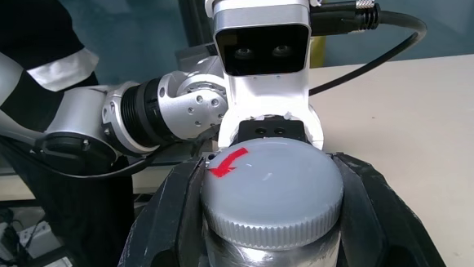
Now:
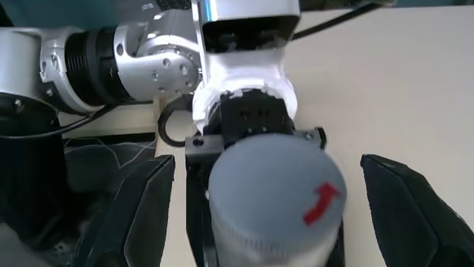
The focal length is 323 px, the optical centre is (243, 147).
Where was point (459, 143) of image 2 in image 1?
out of view
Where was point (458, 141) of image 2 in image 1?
out of view
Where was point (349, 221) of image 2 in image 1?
out of view
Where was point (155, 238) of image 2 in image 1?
on the gripper
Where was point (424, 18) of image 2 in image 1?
out of view
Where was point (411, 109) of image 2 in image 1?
out of view
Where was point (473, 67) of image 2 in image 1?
out of view
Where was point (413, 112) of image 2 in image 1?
out of view
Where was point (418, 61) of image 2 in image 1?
out of view
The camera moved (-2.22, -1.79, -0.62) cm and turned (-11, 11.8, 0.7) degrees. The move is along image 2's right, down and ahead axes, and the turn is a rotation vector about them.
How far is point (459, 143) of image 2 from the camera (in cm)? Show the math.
In image 1: out of view, so can't triangulate
Depth by eye ≈ 37.0 cm
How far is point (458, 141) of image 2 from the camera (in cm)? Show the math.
In image 1: out of view, so can't triangulate
Depth by eye ≈ 37.3 cm
